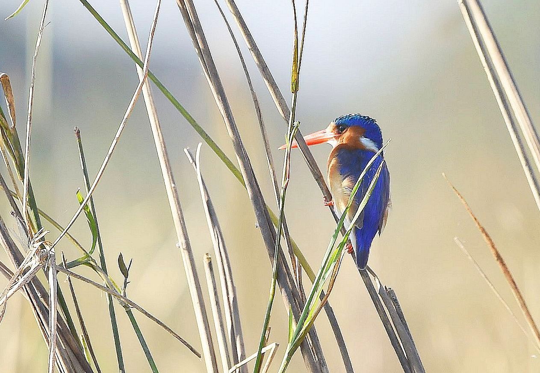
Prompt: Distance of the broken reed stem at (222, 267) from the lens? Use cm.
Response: 42.9 cm

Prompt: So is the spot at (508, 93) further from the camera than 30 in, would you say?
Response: no

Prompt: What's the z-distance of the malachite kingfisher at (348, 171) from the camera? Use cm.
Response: 46.4 cm

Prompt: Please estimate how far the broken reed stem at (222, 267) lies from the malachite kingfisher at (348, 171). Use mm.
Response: 100 mm

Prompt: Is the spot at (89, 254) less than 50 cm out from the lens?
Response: yes

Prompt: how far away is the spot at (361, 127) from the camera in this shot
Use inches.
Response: 19.6 in

